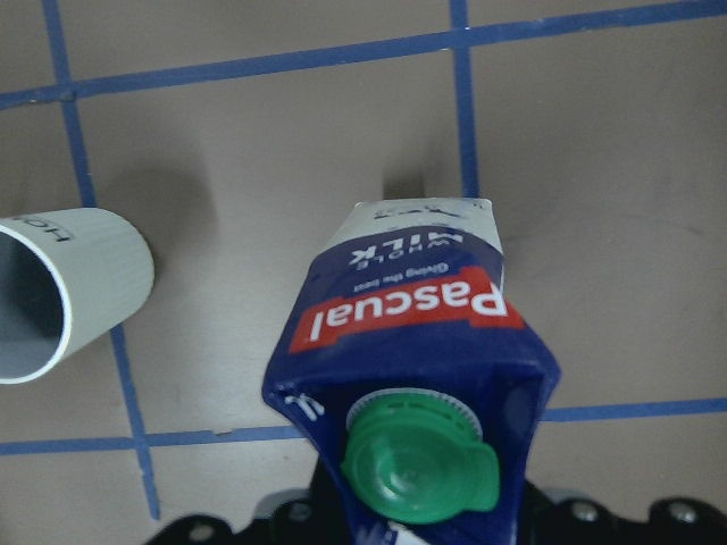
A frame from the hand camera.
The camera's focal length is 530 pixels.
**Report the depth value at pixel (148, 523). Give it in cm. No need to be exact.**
39cm

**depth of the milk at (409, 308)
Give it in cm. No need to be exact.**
14cm

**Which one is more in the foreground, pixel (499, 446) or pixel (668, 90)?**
pixel (499, 446)

